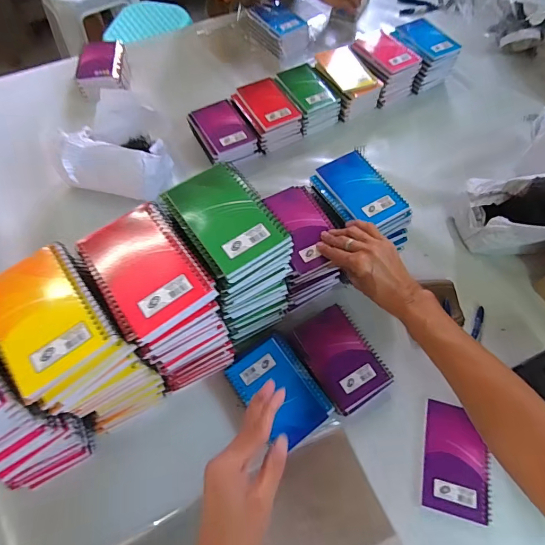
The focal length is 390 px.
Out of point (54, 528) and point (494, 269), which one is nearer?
point (54, 528)

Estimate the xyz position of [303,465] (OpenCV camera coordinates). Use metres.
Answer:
(0.040, 0.250, 0.527)

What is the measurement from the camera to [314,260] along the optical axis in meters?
0.521

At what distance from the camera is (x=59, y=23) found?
157.1cm

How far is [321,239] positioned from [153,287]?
24.6 cm

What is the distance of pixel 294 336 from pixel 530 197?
47.3cm

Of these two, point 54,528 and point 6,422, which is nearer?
point 6,422

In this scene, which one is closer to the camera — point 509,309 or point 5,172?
point 509,309

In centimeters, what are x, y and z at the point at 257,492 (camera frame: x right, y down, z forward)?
(-1.3, 18.1, 33.6)

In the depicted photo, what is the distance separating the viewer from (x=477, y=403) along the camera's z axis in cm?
38.8

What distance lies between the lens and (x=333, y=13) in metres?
1.007

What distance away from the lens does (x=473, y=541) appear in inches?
19.37

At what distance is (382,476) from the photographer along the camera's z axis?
521mm

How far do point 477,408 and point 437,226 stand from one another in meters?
0.392

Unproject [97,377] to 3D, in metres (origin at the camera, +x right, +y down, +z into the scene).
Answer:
(-0.171, 0.100, 0.386)

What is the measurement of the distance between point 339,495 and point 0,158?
2.882 ft

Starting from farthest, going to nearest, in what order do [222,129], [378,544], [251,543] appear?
[222,129] → [378,544] → [251,543]

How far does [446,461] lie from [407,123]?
0.658 metres

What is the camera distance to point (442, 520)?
19.68 inches

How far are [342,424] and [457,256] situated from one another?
34.6 centimetres

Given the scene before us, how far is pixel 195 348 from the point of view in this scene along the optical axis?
47.2 centimetres

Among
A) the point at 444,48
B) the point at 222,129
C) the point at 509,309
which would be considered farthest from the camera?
the point at 444,48

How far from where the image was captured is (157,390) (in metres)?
0.536
